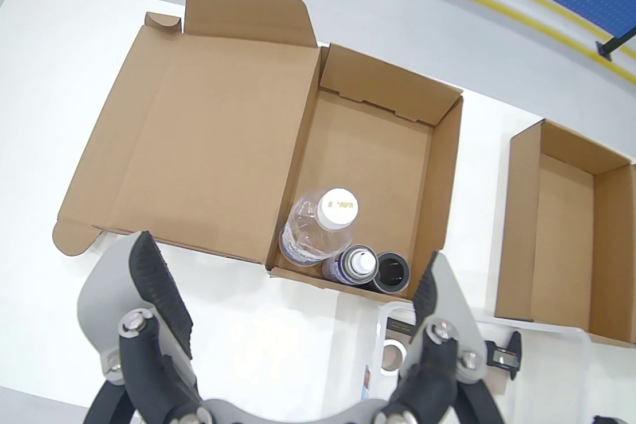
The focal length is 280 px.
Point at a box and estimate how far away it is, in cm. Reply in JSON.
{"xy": [227, 115], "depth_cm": 35.5}
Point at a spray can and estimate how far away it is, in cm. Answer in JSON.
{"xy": [357, 265], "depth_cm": 29.8}
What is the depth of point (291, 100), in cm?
35.4
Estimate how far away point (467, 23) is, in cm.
158.3
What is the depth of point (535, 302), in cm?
43.5
